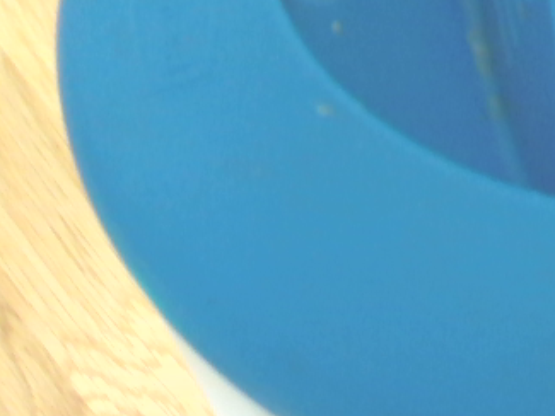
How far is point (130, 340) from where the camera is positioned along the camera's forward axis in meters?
0.348

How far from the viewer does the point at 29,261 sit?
343 mm

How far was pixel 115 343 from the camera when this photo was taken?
347 millimetres

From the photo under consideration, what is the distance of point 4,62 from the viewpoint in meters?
0.342

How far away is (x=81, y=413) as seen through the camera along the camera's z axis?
34.5 cm

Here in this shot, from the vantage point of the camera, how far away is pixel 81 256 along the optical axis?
343 mm
